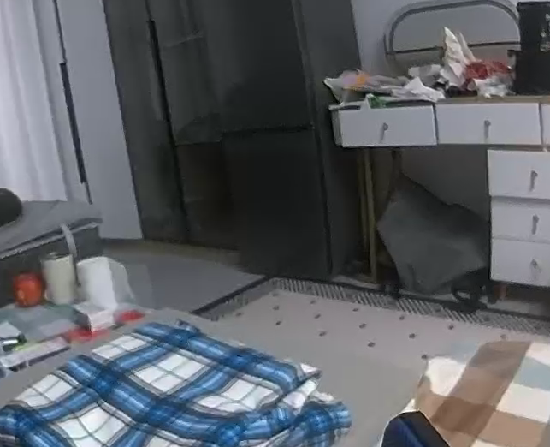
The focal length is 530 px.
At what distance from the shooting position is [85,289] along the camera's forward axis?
44.56 inches

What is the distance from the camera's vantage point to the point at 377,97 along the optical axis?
1867 mm

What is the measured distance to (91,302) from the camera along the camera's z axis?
1116mm

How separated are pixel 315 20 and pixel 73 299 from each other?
4.846 ft

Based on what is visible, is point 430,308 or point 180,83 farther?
point 180,83

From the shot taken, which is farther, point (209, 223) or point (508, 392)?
point (209, 223)

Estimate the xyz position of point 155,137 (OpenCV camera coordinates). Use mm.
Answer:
(-614, -454, 2687)

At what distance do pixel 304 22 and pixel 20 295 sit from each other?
1455 millimetres

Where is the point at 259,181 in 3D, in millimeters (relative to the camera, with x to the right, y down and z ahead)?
(-64, -176, 2257)

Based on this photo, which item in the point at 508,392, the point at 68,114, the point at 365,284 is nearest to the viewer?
the point at 508,392

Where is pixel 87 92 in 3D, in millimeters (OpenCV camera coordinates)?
(-1070, -787, 2894)

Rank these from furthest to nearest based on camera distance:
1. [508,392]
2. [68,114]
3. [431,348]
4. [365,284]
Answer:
[68,114] → [365,284] → [431,348] → [508,392]

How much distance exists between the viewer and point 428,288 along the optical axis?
190.3 centimetres

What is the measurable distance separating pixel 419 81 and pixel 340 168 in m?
0.48

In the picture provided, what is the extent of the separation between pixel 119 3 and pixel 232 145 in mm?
1101

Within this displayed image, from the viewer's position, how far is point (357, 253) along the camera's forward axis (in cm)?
222.6

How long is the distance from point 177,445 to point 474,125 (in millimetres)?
1585

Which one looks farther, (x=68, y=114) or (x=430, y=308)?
(x=68, y=114)

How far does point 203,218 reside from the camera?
263.5 cm

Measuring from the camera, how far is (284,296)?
6.777 ft

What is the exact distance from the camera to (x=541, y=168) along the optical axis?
1570 mm

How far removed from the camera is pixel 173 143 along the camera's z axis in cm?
261.7

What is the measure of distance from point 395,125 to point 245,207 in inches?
32.11
